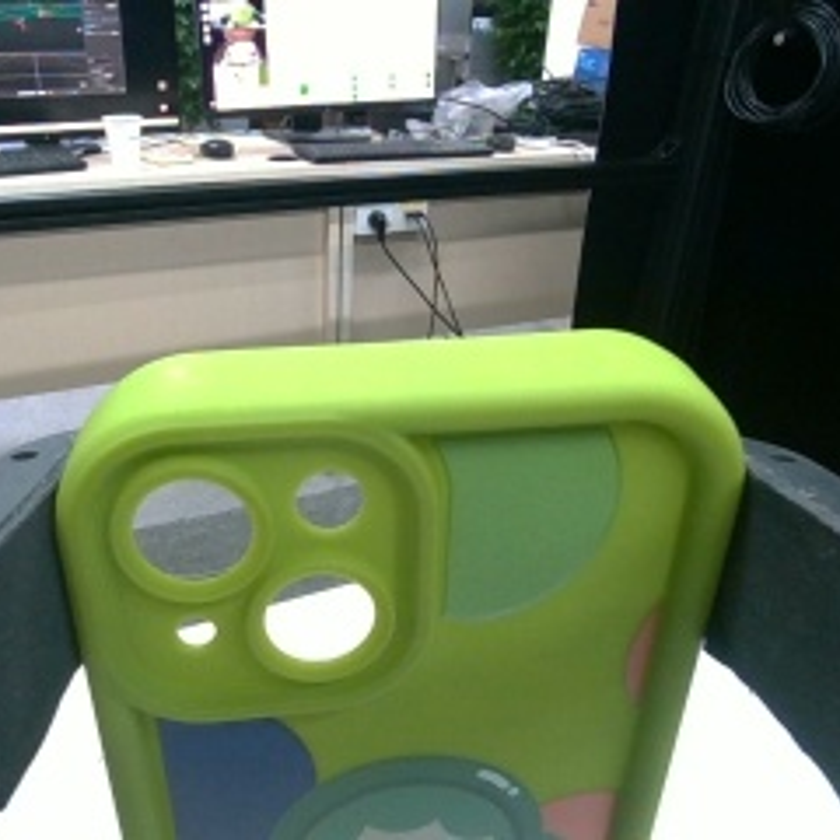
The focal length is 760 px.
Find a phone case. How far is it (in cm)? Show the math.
Pixel: (393, 628)
Edge pixels: (68, 584), (715, 584)
Size in the image = 715 − 68 = 647 px
Physical size ≈ 7.2 cm
Distance = focal length × physical size ÷ size in the image = 760 × 7.2 ÷ 647 = 8.5 cm
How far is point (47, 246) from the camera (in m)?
1.47
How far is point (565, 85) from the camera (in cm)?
201.5
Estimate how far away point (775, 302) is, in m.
1.27
